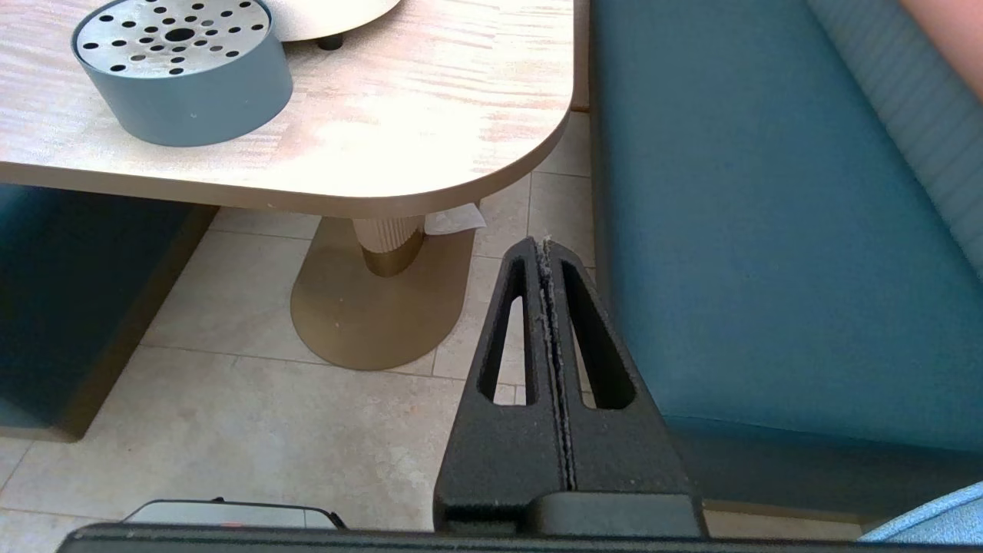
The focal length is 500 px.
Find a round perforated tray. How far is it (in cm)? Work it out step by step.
Location: (148, 39)
Endpoints: (77, 39), (263, 39)
Size in the image = 263 - 77 = 186 px
Physical size ≈ 11.6 cm
Depth = focal length * physical size / size in the image = 500 * 11.6 / 186 = 31.2 cm
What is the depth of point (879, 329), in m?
0.590
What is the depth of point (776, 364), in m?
0.560
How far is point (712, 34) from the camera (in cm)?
96.6
